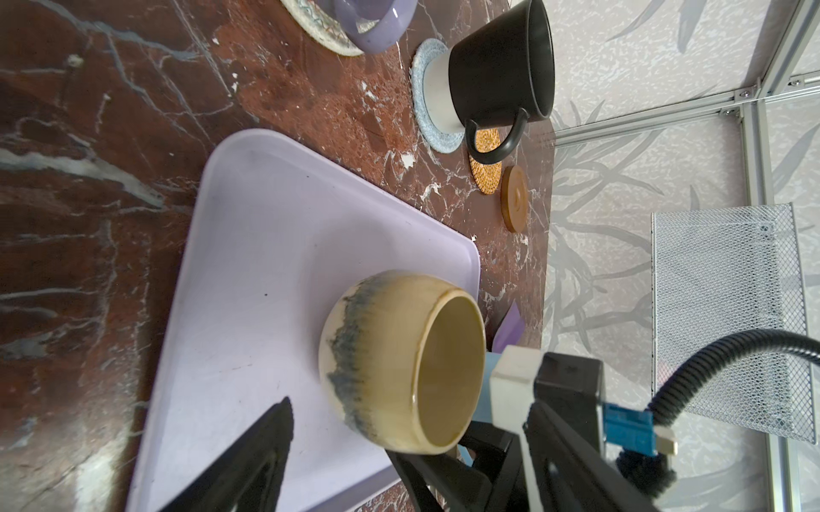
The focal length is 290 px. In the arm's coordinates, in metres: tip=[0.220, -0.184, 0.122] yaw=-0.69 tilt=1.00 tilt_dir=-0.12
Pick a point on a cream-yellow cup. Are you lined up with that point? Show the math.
Cream-yellow cup: pixel (402, 333)
Spot straight below the gripper: (248, 353)
Offset right in the picture ~ 0.040 m
Offset up in the picture ~ 0.014 m
Picture right, in the arm's axes = (cos(yaw), sin(yaw)) = (cos(-0.69), sin(-0.69)) = (0.771, -0.637)
Picture up, in the arm's axes = (-sin(yaw), cos(yaw)) = (0.637, 0.771)
Move = offset right * picture right + offset up * picture up = 0.040 * (0.771, -0.637) + 0.014 * (0.637, 0.771) = (0.040, -0.015) m
Target = tip + move = (0.220, -0.184) + (0.040, -0.015) = (0.260, -0.199) m
Length of the move = sqrt(0.040**2 + (-0.015)**2) = 0.043 m
Lined up (within 0.02 m)? 0.043 >= 0.02, so no
